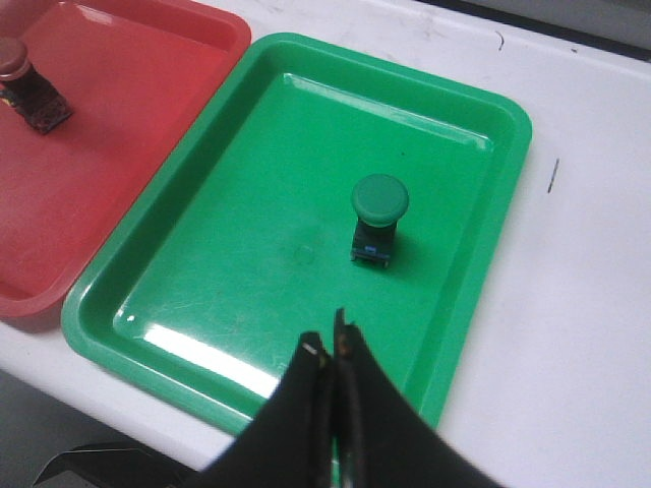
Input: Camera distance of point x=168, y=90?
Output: Point x=168, y=90 sits about 47.5 centimetres away.
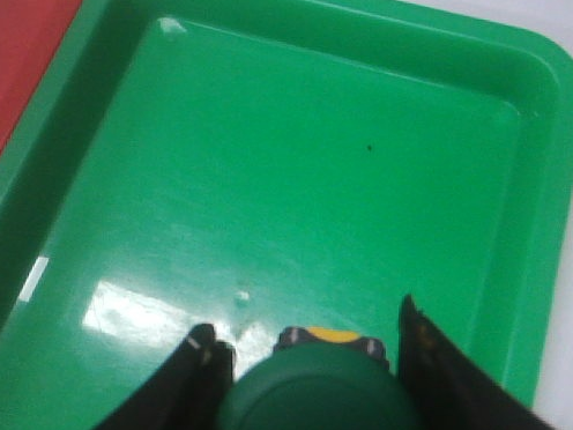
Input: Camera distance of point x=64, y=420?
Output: Point x=64, y=420 sits about 26.7 centimetres away.
